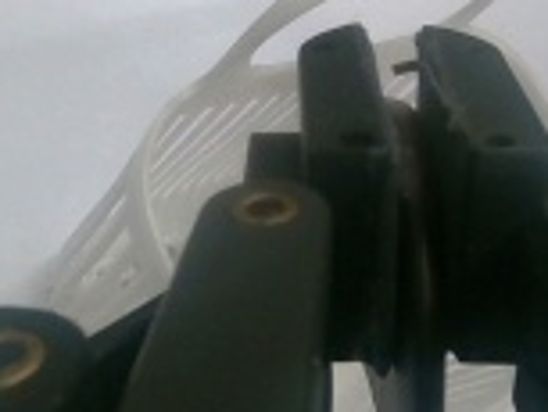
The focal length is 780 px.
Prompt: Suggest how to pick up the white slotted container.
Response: Grip it gently by its handle or rim and lift it slowly, keeping it level.

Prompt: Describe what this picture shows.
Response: A blurry close-up shows a dark gripper with brass-coloured ring fittings in front of a white slotted plastic basket with a handle, against a pale background.

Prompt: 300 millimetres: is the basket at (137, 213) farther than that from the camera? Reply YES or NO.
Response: NO

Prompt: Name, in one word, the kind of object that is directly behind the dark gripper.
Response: Basket

